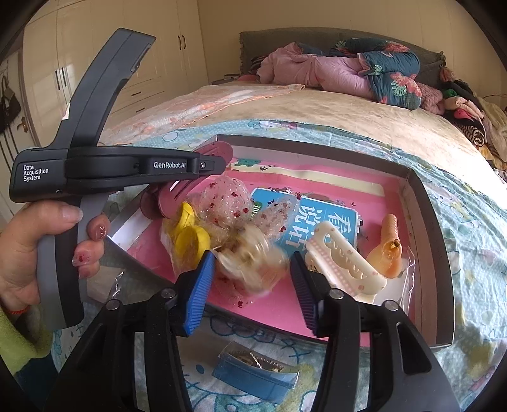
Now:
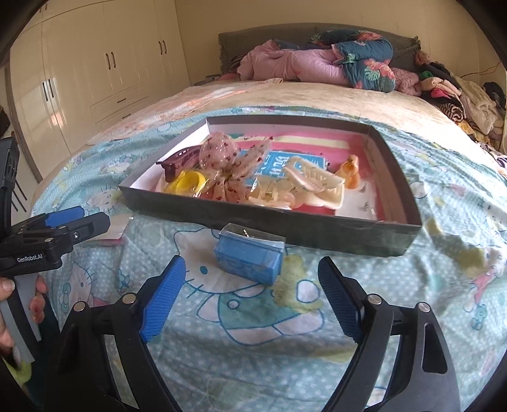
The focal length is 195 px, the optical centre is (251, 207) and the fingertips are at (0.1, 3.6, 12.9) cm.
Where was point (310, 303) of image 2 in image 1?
out of view
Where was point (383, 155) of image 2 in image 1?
[424, 219]
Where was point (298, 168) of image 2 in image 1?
[328, 245]
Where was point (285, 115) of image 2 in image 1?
[311, 143]
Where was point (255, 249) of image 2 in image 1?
[262, 383]
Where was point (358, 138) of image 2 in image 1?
[395, 183]
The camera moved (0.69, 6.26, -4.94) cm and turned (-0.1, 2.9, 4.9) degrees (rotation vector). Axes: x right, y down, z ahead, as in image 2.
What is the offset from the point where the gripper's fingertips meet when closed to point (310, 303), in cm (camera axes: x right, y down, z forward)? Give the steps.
Match in image 1: out of view, so can't triangulate
Depth ≈ 11.3 cm
Right of the camera ≈ 3.9 cm
Down from the camera ≈ 6.3 cm
Offset = (right, down, depth) - fingertips = (3.9, 6.3, 11.3) - (0.1, 3.6, 12.9) = (3.8, 2.7, -1.6) cm
Between the fingers? no
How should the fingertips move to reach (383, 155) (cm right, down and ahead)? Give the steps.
Match in image 1: (424, 219)
Lens distortion: too large to triangulate
Depth ≈ 20.3 cm
Right of the camera ≈ 16.9 cm
Down from the camera ≈ -6.7 cm
Offset = (right, down, depth) - fingertips = (16.9, -6.7, 20.3) - (0.1, 3.6, 12.9) = (16.8, -10.3, 7.4) cm
Between the fingers? no
